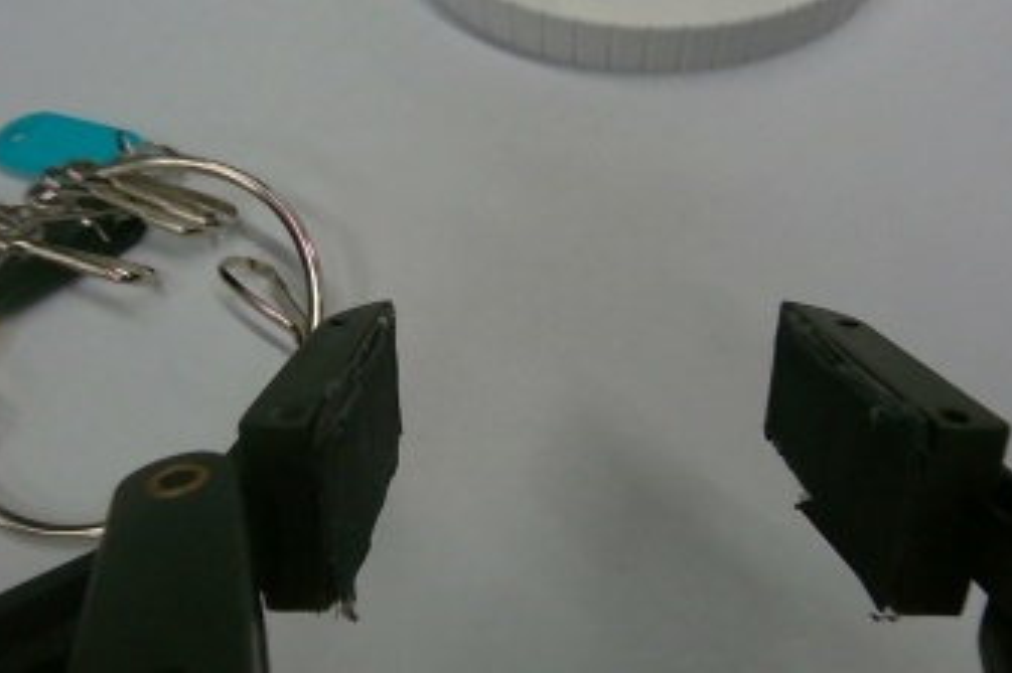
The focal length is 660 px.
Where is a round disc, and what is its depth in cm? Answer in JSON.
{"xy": [651, 10], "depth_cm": 18.8}
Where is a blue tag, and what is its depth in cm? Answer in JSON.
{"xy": [40, 140], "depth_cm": 18.3}
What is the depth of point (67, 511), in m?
0.136
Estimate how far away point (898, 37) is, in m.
0.198
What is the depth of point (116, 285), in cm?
16.3
